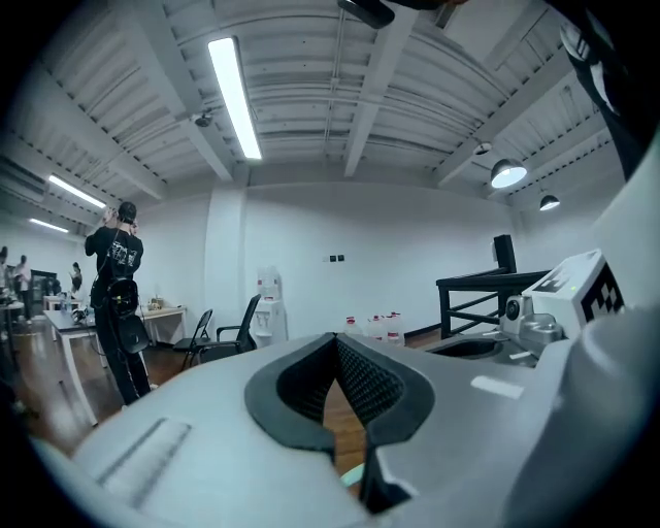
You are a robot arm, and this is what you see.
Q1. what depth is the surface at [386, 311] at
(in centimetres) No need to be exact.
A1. 211 centimetres

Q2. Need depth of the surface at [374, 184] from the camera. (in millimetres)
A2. 2331 millimetres

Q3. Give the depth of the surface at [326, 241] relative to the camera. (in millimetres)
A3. 2158 millimetres

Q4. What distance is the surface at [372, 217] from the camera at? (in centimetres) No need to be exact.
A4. 227 centimetres

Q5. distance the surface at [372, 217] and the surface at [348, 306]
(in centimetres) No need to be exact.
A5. 137 centimetres

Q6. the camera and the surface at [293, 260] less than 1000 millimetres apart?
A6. nope

